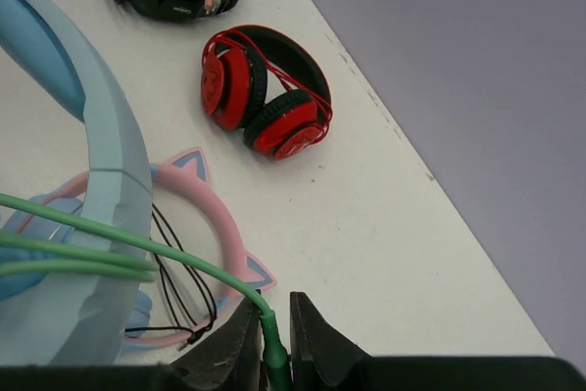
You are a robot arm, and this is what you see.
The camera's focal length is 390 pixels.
Tell me how far the end effector's fingertips are from the pink cat-ear headphones. In meters, please. Tell me briefly.
Roughly 0.277 metres.
If the gripper were to line up with the ear cup near column 291, row 112, would it shift left or right? Tell me briefly.
Confirmed: right.
What is the projected distance from the fingertips to the ear cup near column 291, row 112 along the approach direction in meters? Answer in a sentence.
It's 0.290 metres.
